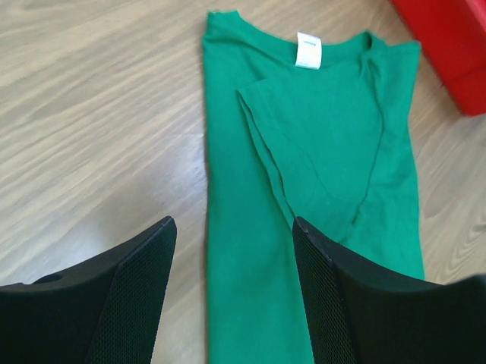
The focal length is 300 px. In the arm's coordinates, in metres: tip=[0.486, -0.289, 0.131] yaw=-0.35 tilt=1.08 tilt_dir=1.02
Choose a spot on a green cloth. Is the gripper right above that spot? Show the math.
Green cloth: pixel (309, 144)
Where the gripper would land: (193, 228)
Offset right in the picture ≈ 0.111 m
Offset up in the picture ≈ 0.082 m
Picture right, in the arm's axes = (cos(yaw), sin(yaw)) = (cos(-0.35), sin(-0.35)) = (0.939, -0.343)
Picture up, in the arm's axes = (-sin(yaw), cos(yaw)) = (0.343, 0.939)
Move = offset right × picture right + offset up × picture up = 0.111 × (0.939, -0.343) + 0.082 × (0.343, 0.939) = (0.132, 0.039) m
Goal = tip + move = (0.486, -0.289) + (0.132, 0.039) = (0.618, -0.250) m
Length of the move = √(0.132² + 0.039²) = 0.138 m
Lined up (within 0.02 m)? 0.138 ≥ 0.02, so no
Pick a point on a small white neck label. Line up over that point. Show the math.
Small white neck label: pixel (309, 45)
Where the gripper would land: (193, 228)
Offset right in the picture ≈ 0.112 m
Offset up in the picture ≈ 0.186 m
Picture right, in the arm's axes = (cos(yaw), sin(yaw)) = (cos(-0.35), sin(-0.35)) = (0.939, -0.343)
Picture up, in the arm's axes = (-sin(yaw), cos(yaw)) = (0.343, 0.939)
Move = offset right × picture right + offset up × picture up = 0.112 × (0.939, -0.343) + 0.186 × (0.343, 0.939) = (0.169, 0.136) m
Goal = tip + move = (0.486, -0.289) + (0.169, 0.136) = (0.655, -0.153) m
Length of the move = √(0.169² + 0.136²) = 0.217 m
Lined up before moving (within 0.02 m)? 0.217 ≥ 0.02, so no
